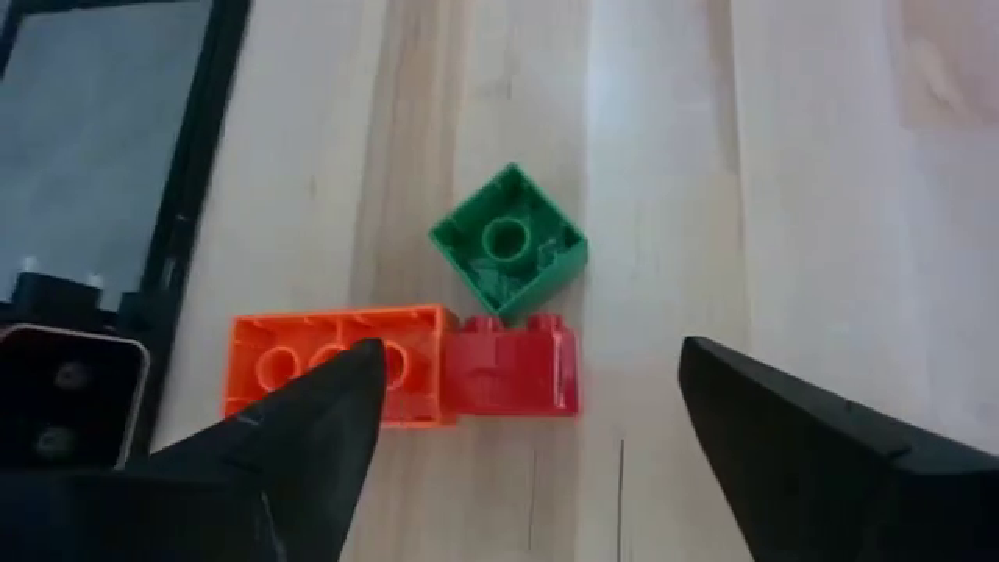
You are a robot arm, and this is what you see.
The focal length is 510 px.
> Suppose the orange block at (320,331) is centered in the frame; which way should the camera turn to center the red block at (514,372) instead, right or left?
right
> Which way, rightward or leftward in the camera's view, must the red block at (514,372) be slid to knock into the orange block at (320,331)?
leftward
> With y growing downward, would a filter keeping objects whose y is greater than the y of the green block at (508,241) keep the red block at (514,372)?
yes
